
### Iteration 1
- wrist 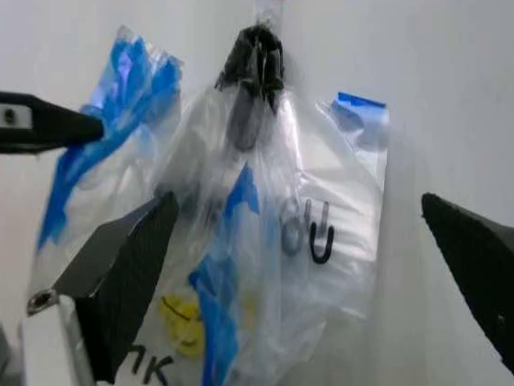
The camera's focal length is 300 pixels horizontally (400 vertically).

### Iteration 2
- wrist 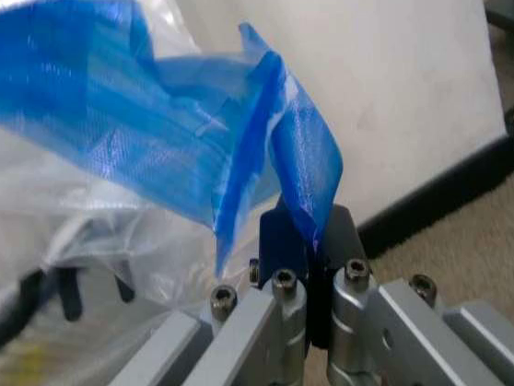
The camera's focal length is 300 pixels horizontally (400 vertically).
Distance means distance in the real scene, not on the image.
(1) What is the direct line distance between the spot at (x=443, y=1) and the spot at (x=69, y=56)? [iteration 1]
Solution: 58.7 centimetres
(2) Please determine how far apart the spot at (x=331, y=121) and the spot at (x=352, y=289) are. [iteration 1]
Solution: 13.9 centimetres
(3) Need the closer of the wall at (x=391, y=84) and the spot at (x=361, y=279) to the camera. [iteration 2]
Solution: the spot at (x=361, y=279)
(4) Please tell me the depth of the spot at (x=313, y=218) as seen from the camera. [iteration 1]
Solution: 29.1 centimetres
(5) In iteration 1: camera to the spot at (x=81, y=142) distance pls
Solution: 18.2 centimetres
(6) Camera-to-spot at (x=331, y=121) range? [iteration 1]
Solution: 32.6 centimetres
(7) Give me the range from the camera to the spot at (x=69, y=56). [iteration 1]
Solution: 54.9 centimetres
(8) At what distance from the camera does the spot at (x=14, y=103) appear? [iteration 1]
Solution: 16.0 centimetres
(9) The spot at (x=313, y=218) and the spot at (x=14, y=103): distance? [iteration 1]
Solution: 23.1 centimetres
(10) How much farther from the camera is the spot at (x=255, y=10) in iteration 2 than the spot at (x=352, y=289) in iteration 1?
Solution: 9.3 centimetres
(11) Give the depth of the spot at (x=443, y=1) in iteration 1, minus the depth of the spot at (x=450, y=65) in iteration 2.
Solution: -7.0 centimetres
